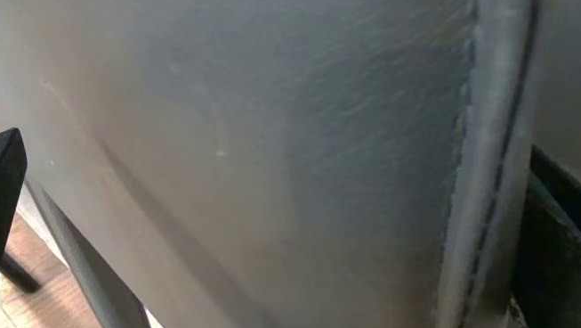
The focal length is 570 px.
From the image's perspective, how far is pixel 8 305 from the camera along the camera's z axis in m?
0.916

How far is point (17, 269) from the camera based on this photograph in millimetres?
920

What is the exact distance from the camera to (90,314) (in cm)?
89.3

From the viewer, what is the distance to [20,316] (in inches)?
35.42
